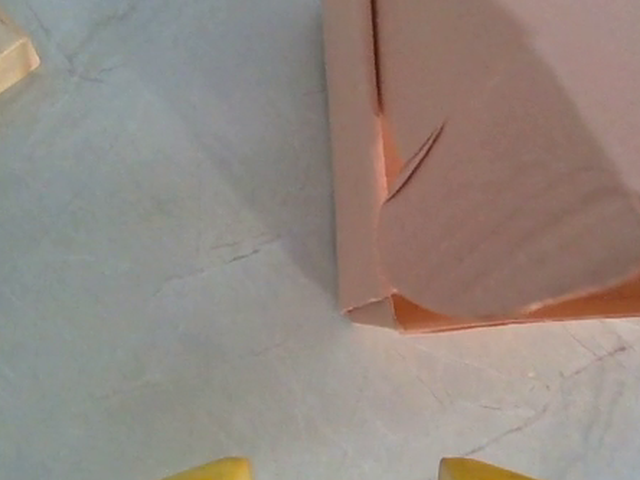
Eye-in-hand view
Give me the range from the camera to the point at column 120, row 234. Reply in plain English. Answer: Close to 15.8 centimeters.
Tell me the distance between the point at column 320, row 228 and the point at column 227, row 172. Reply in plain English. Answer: About 3.2 centimeters apart.
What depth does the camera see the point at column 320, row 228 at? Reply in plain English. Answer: That's 16.9 centimeters.
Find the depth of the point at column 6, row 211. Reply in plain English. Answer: It's 15.3 centimeters away.
